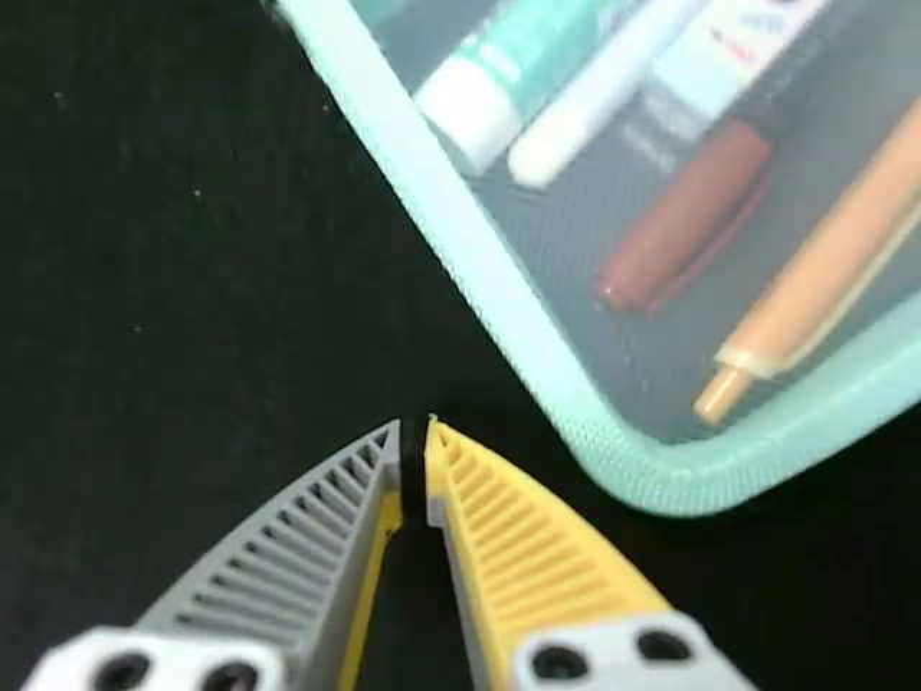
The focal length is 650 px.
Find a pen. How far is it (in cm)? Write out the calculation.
Pixel: (865, 229)
Edge pixels: (800, 250), (858, 295)
Size in pixels = √((858 − 800)² + (295 − 250)²) = 73 px
True size ≈ 1.4 cm
Depth = focal length × true size / size in pixels = 650 × 1.4 / 73 = 12.5 cm
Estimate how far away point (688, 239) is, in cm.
13.5
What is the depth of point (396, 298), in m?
0.140
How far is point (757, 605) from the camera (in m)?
0.128
